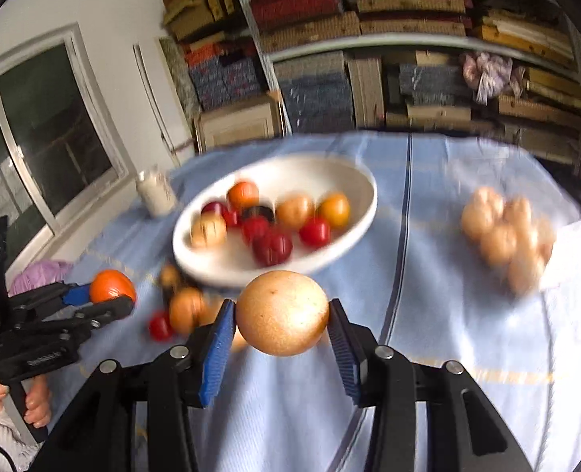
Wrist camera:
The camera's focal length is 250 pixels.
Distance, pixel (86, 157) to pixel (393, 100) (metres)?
about 1.791 m

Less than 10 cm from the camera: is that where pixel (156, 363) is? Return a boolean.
true

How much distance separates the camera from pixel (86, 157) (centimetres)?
about 101.6 cm

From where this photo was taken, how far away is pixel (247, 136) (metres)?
about 1.385 m

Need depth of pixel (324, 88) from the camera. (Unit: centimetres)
about 115.7 cm

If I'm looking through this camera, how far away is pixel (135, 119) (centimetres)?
about 116.0 cm

